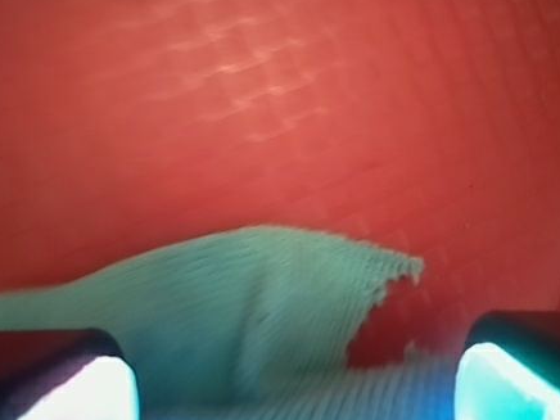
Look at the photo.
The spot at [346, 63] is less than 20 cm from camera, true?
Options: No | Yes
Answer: Yes
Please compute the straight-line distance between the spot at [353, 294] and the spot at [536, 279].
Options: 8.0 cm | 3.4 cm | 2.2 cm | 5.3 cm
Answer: 5.3 cm
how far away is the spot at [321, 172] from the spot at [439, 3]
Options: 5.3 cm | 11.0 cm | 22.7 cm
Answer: 5.3 cm
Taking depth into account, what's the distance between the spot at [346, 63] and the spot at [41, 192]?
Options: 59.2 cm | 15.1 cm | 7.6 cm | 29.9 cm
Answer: 7.6 cm
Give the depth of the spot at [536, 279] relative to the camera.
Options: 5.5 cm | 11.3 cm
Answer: 11.3 cm
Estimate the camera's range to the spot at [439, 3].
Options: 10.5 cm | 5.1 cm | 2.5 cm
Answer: 10.5 cm
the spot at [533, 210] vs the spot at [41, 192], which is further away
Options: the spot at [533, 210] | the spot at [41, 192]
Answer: the spot at [533, 210]
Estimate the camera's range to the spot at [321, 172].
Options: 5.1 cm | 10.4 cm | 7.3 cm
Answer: 10.4 cm
